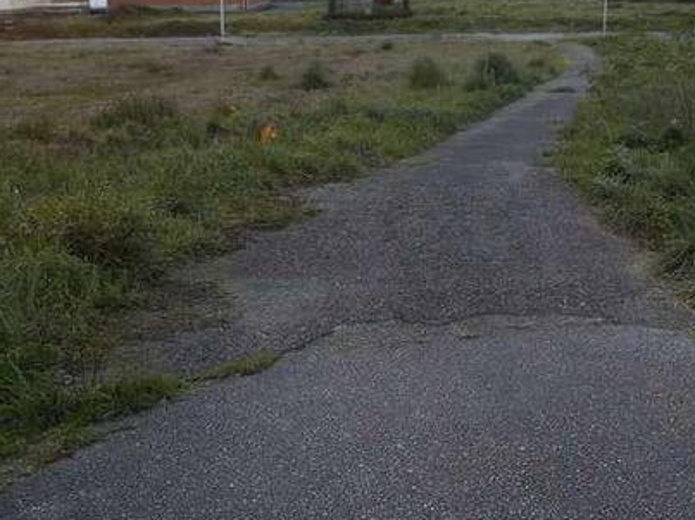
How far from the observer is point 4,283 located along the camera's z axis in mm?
5837

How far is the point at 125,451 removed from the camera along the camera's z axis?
4406 millimetres

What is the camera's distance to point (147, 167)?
10.4 meters

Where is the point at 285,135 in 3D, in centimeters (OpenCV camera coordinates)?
(-85, -177, 1319)

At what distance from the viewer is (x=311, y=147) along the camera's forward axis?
11985 millimetres

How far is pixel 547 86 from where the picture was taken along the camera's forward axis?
925 inches

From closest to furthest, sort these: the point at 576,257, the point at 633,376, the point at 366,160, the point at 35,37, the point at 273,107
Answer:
the point at 633,376, the point at 576,257, the point at 366,160, the point at 273,107, the point at 35,37

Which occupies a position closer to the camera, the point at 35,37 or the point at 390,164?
the point at 390,164

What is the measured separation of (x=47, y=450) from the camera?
447 cm

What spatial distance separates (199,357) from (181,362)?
0.37 ft

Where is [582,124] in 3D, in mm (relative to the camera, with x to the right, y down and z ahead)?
(3715, -2147, 14253)

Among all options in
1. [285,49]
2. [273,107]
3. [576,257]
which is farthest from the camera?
[285,49]

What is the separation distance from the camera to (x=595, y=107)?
16.2 m

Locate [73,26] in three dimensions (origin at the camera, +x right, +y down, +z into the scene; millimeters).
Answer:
(-16470, -14215, 58123)

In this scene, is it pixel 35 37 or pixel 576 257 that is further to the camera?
pixel 35 37

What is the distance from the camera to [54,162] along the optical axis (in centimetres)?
1160

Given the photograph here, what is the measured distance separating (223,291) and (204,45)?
1659 inches

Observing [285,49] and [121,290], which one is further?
[285,49]

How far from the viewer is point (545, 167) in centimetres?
1135

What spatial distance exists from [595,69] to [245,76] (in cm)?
1086

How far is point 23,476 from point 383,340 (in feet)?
7.24

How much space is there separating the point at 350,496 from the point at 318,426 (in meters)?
0.71

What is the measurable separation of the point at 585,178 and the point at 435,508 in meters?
6.95
